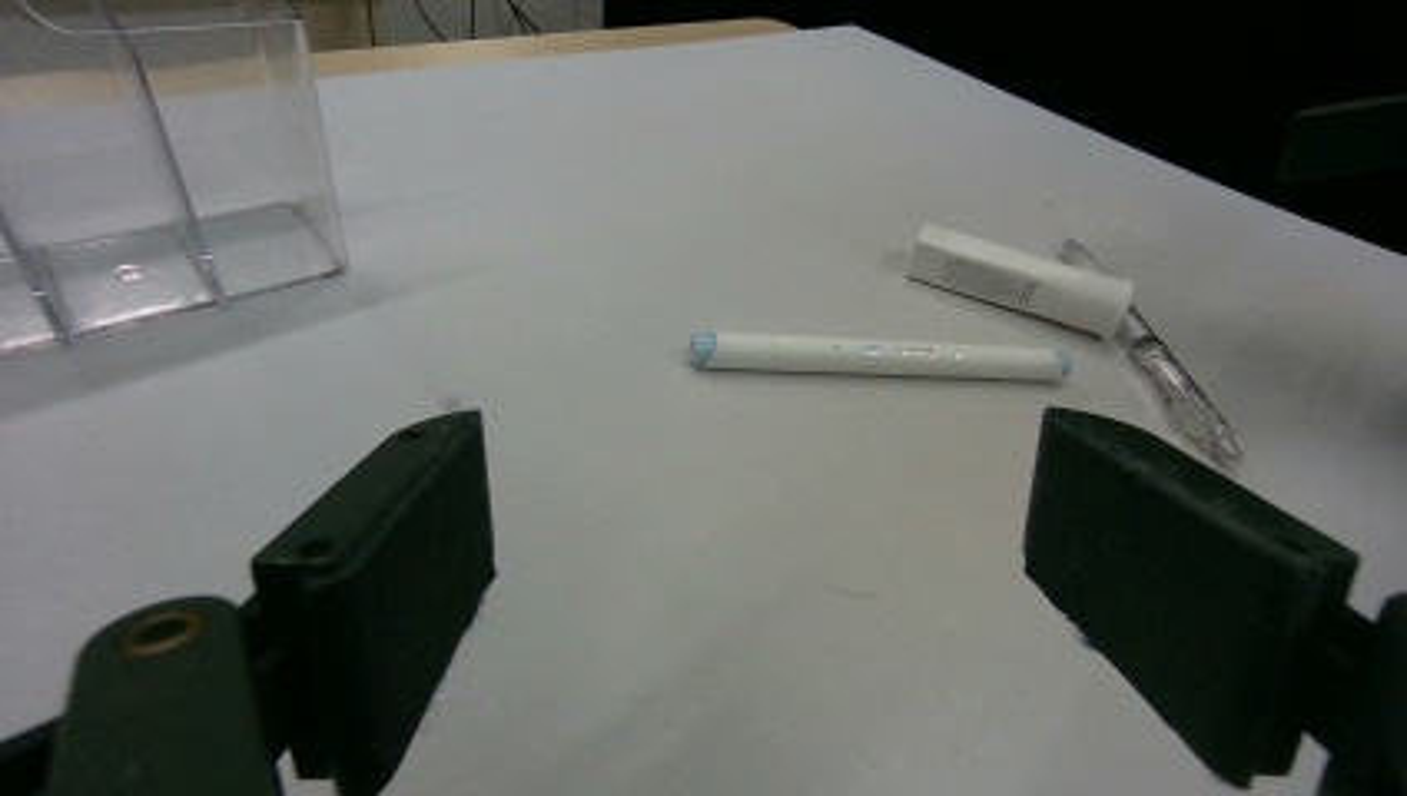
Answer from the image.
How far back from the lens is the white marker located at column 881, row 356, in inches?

10.2 in.

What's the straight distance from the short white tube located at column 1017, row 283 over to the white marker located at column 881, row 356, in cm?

8.8 cm.

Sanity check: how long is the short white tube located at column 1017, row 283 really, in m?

0.089 m.

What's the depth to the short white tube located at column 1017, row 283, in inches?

11.9 in.

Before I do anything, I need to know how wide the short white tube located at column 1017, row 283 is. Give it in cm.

2.3 cm.

